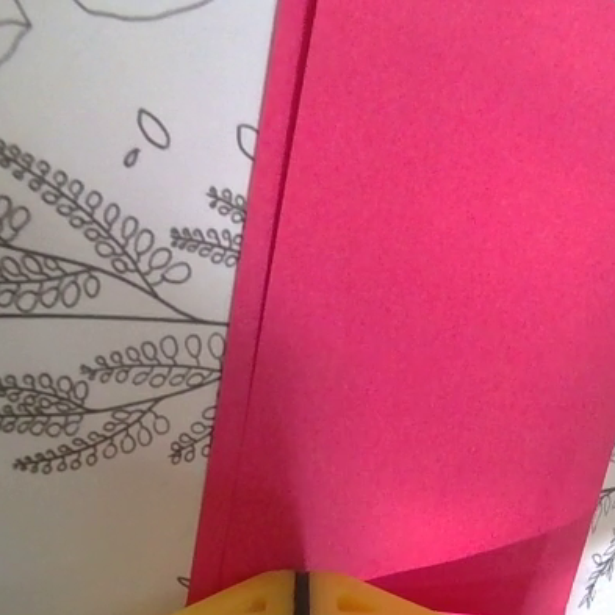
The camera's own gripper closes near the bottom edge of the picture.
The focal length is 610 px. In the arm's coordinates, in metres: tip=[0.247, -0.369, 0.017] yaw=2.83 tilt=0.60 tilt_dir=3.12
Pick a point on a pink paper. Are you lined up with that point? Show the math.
Pink paper: pixel (467, 249)
Going straight down, the gripper lands at: (294, 592)
Offset right in the picture: about 0.032 m
Offset up in the picture: about 0.050 m
Picture right, in the arm's axes = (cos(yaw), sin(yaw)) = (cos(2.83), sin(2.83)) = (-0.952, 0.307)
Picture up, in the arm's axes = (-sin(yaw), cos(yaw)) = (-0.307, -0.952)
Move = offset right * picture right + offset up * picture up = 0.032 * (-0.952, 0.307) + 0.050 * (-0.307, -0.952) = (-0.046, -0.038) m
Target = tip + move = (0.247, -0.369) + (-0.046, -0.038) = (0.201, -0.407) m
Distance to move = sqrt((-0.046)^2 + (-0.038)^2) = 0.060 m
Lined up (within 0.02 m)? 0.060 >= 0.02, so no
